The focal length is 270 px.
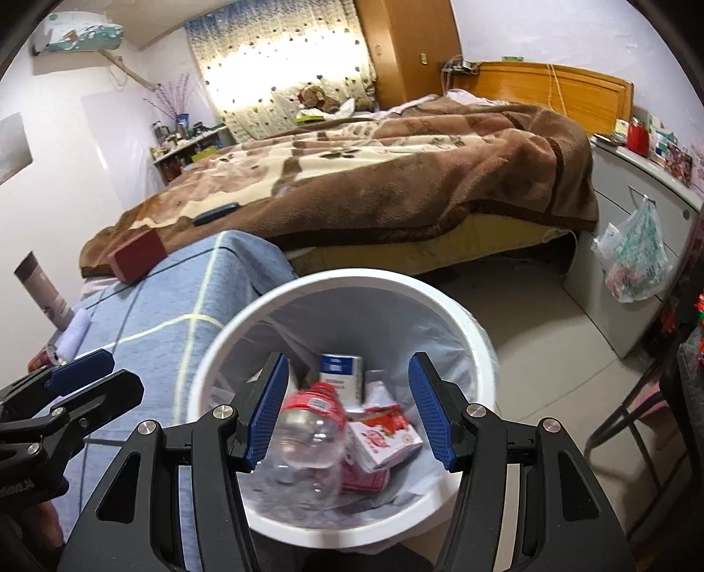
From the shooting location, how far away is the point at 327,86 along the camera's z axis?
6.507 ft

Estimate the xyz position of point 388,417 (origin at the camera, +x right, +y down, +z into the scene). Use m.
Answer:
(0.042, 0.123, 0.242)

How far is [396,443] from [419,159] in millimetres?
601

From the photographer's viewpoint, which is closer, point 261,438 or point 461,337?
point 261,438

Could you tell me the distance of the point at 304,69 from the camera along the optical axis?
1.857 m

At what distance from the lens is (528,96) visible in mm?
848

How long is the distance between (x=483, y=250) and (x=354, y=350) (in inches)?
19.82

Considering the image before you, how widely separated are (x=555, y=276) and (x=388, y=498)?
3.308 feet

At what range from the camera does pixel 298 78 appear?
6.259 ft

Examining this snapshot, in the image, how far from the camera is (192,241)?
0.573 meters

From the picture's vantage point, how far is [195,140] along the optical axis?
1813 millimetres

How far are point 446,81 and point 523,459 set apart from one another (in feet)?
6.820

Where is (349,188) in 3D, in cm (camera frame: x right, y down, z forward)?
(0.9, -22.3, 55.9)

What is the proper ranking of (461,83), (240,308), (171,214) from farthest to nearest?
(461,83), (171,214), (240,308)

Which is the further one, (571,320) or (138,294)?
(571,320)

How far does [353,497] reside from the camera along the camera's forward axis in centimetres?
21.3

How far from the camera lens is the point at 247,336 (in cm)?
25.4

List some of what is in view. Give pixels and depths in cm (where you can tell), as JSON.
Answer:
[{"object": "round white plastic-lined bin", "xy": [465, 320], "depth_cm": 19.2}, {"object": "clear red-capped plastic bottle", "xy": [310, 433]}]
